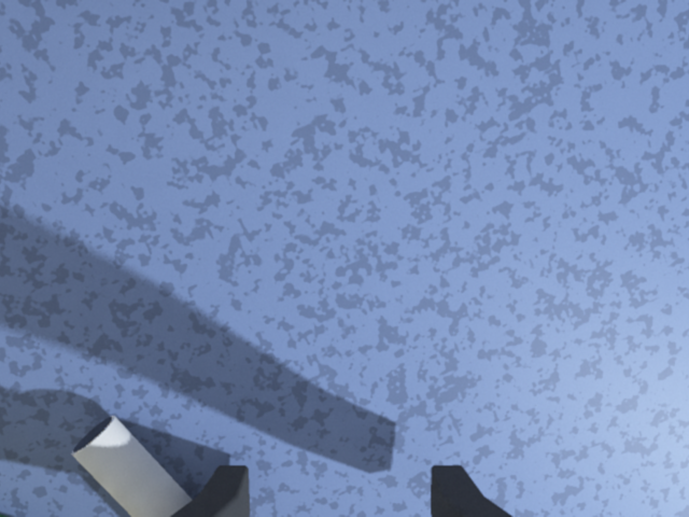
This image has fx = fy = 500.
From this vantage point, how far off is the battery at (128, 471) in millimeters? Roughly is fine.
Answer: 135 mm
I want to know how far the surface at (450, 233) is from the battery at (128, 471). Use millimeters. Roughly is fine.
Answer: 115 mm
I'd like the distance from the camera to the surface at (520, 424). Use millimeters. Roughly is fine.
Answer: 168 mm
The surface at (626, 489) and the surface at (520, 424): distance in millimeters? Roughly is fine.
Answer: 48 mm
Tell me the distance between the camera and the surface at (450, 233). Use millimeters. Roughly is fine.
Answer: 153 mm
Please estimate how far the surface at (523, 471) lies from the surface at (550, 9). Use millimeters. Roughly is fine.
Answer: 146 mm
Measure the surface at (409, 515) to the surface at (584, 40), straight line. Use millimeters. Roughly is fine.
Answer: 158 mm
